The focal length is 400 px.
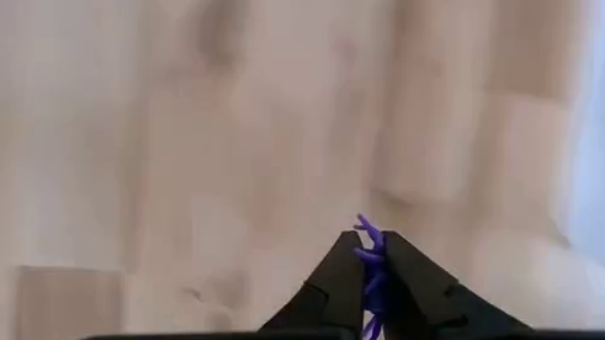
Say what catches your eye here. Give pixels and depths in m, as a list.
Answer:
- purple spider trinket (369, 261): 0.086 m

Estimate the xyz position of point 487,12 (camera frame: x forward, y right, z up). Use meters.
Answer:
(0.171, 0.081, 0.069)

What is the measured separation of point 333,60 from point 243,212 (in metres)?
0.07

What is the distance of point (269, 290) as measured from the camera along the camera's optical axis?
17.1 cm

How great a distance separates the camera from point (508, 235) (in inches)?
7.03

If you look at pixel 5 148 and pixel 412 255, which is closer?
pixel 412 255

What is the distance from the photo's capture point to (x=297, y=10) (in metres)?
0.17

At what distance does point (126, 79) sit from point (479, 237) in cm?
16.4

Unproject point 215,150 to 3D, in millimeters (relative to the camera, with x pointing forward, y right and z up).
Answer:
(166, -35, 8)

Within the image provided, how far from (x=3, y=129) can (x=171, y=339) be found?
0.529ft

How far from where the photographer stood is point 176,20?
0.529 ft

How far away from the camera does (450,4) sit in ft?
0.56

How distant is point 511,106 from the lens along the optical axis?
0.572 feet

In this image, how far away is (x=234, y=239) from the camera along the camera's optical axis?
169 millimetres

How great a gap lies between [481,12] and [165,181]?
15.2 cm

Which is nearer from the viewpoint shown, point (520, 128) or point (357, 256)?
point (357, 256)

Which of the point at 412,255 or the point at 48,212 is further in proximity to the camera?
the point at 48,212

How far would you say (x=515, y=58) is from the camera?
17.3 centimetres
